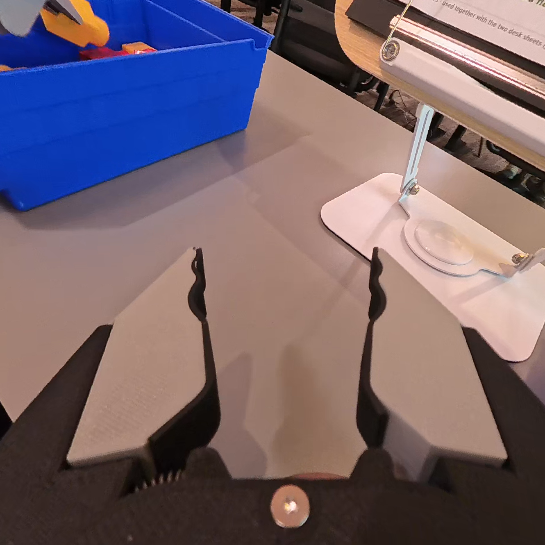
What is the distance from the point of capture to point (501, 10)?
0.629ft

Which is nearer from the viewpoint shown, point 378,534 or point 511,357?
point 378,534

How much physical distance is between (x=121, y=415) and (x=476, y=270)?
33.8cm

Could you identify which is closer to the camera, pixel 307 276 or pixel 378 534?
pixel 378 534

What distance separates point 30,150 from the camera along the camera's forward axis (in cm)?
23.9

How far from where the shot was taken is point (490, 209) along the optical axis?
41.0cm

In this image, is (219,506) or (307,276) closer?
(219,506)

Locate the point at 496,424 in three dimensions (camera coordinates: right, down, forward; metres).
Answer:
(0.045, 0.030, 0.063)

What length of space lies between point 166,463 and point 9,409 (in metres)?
0.166

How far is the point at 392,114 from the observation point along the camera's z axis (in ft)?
8.470

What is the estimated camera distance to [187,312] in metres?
0.096

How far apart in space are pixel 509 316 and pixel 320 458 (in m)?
0.221

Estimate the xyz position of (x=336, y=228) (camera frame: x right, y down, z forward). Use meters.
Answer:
(0.064, -0.043, 0.324)

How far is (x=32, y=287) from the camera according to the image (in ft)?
0.749

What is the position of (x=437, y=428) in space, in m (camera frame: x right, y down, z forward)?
(0.032, 0.031, 0.063)

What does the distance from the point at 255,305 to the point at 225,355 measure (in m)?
0.047

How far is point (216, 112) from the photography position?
0.359 meters

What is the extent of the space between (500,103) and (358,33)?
0.121 m

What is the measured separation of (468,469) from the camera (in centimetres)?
5.6

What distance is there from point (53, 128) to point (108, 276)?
10.9 centimetres

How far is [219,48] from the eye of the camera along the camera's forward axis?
303mm
